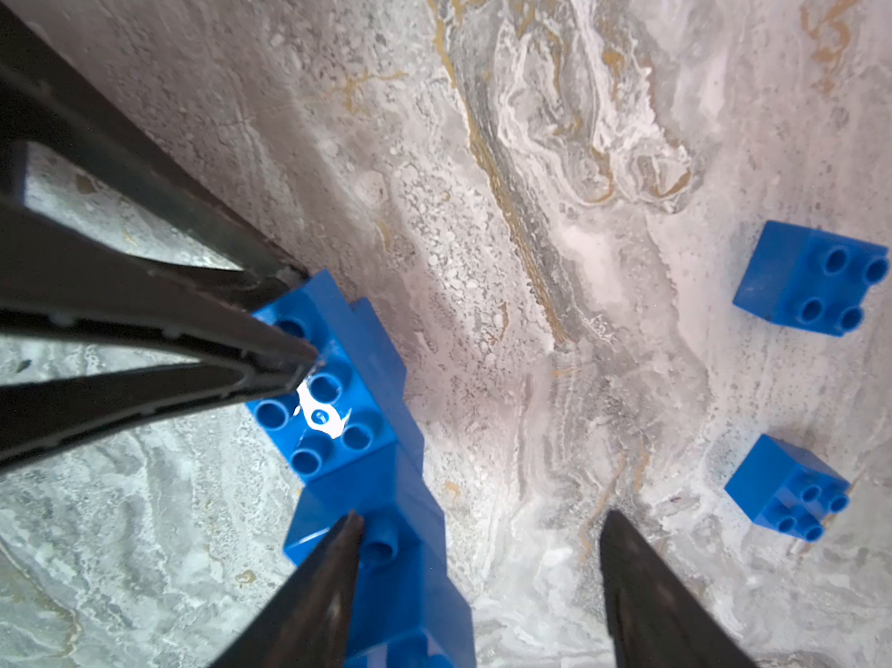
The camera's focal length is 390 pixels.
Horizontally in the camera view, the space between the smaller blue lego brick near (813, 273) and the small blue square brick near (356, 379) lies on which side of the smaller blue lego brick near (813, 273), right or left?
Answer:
left
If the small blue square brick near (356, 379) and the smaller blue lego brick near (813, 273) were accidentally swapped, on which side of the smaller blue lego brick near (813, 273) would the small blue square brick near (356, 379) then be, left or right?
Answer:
right
